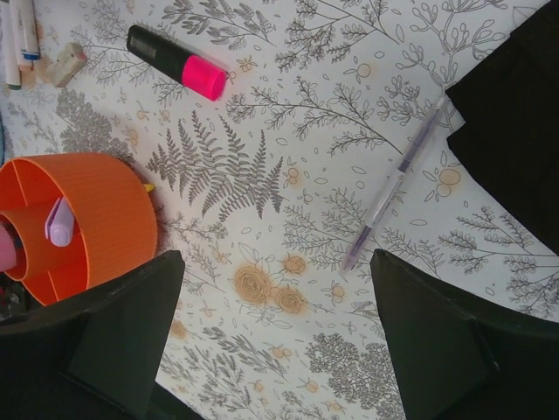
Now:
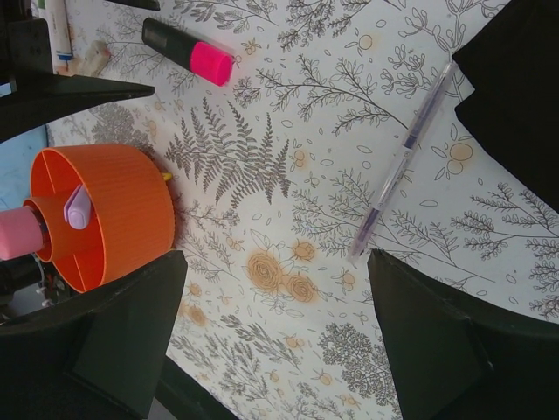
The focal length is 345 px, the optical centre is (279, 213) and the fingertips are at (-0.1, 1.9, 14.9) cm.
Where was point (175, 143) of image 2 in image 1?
[158, 154]
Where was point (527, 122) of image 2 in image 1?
[511, 155]
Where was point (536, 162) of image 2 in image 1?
[517, 190]
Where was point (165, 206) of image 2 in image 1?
[148, 217]
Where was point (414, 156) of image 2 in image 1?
[407, 179]
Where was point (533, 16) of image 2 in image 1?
[519, 63]
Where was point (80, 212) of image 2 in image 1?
[64, 228]
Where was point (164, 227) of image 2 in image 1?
[147, 238]
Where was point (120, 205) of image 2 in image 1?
[104, 219]
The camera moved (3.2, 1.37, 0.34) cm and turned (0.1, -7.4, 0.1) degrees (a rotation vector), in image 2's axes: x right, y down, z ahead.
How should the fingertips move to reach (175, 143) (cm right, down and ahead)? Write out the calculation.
Match in image 1: (158, 154)
Lens distortion: small
Without the rotation = (158, 154) rotated by (-0.1, 7.4, -0.1) degrees = (206, 157)
Parallax in x = 206 - 175 = 31 px
Pixels from centre = 206 - 279 = -73 px
Depth = (focal length × move right - pixels from centre × move ahead) / parallax = (345 × 3.2 - (-73) × 0.34) / 31 = (1104 - (-24.82)) / 31 = 1128.82 / 31 = 36.4 cm
Right of the camera = (x - centre x) × depth / focal length = (175 - 279) × 36.4 / 345 = -11.0 cm
Down from the camera = (y - centre y) × depth / focal length = (143 - 213) × 36.4 / 345 = -7.4 cm
From the fingertips = (right, down, depth) - fingertips = (-11.0, -7.4, 36.4) - (-0.1, 1.9, 14.9) = (-10.9, -9.3, 21.5) cm
Between the fingers? no
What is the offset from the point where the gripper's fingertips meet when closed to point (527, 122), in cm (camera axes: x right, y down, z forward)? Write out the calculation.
Match in image 1: (511, 155)
Lens distortion: small
Without the rotation = (511, 155) rotated by (-0.1, 7.4, -0.1) degrees = (582, 149)
Parallax in x = 582 - 527 = 55 px
Pixels from centre = 582 - 279 = 303 px
Depth = (focal length × move right - pixels from centre × move ahead) / parallax = (345 × 3.2 - 303 × 0.34) / 55 = (1104 - 103.02) / 55 = 1000.98 / 55 = 18.2 cm
Right of the camera ≈ 13.3 cm
Down from the camera ≈ -4.8 cm
From the fingertips = (right, down, depth) - fingertips = (13.3, -4.8, 18.2) - (-0.1, 1.9, 14.9) = (13.4, -6.7, 3.3) cm
Between the fingers? no
